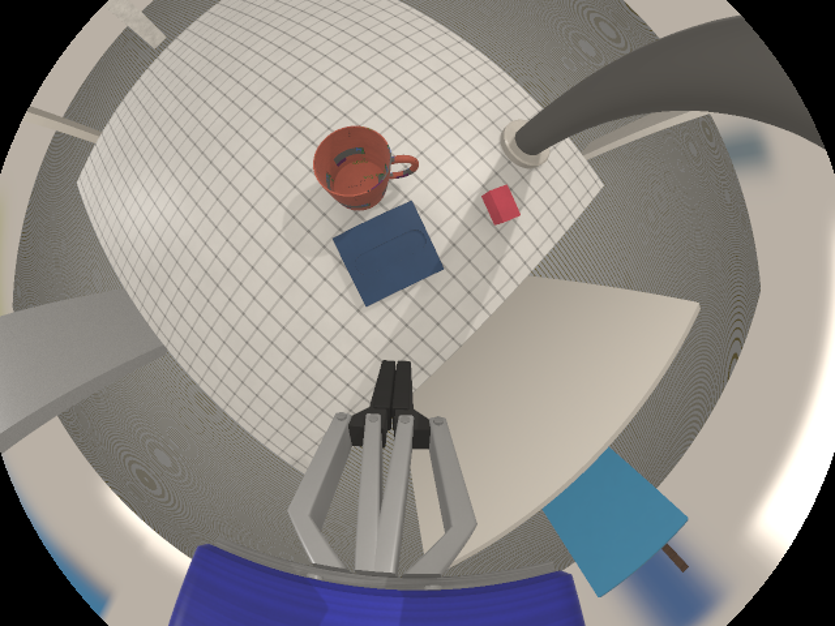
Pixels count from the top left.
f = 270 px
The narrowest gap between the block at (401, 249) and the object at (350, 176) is 1.7 cm.
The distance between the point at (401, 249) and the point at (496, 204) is 15.6 cm.
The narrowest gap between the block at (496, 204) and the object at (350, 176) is 11.0 cm.
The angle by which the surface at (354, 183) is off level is 0°.
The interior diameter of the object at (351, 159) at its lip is 8.7 cm.
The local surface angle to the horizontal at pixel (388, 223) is 0°.
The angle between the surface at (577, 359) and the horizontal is 90°.
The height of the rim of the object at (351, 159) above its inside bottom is 10.5 cm.
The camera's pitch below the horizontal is 78°.
